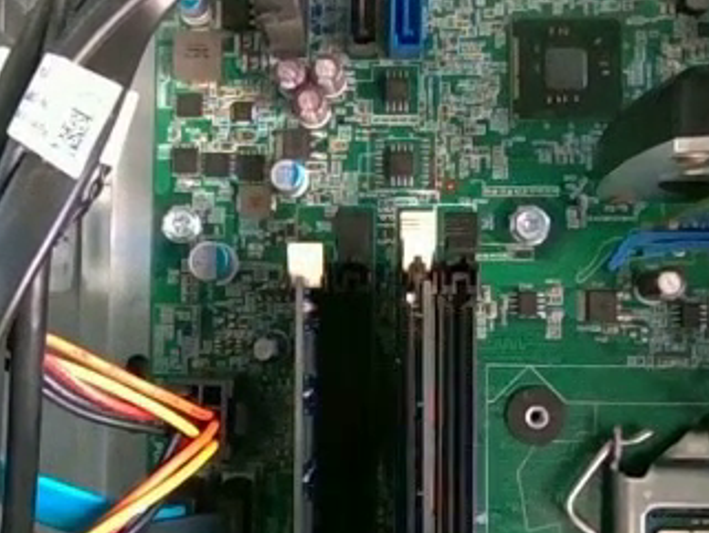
What's the distance from my viewpoint to the spot at pixel (248, 3)? 0.176 metres.
How far does the spot at pixel (612, 158) lie from the point of view of this shot? 0.142 metres.
Say the depth of the spot at pixel (107, 328). 0.178 metres.
how far away is the spot at pixel (575, 443) from the camera in this shot 0.177 metres.
How far into the scene is the spot at pixel (416, 27), counting from the camera? 0.173 metres.
I'd like the distance from the camera to the spot at pixel (244, 25). 0.177 metres.
How far would I have to move to get from the spot at pixel (182, 330) to the spot at pixel (416, 27) in a straight line? 0.077 metres.
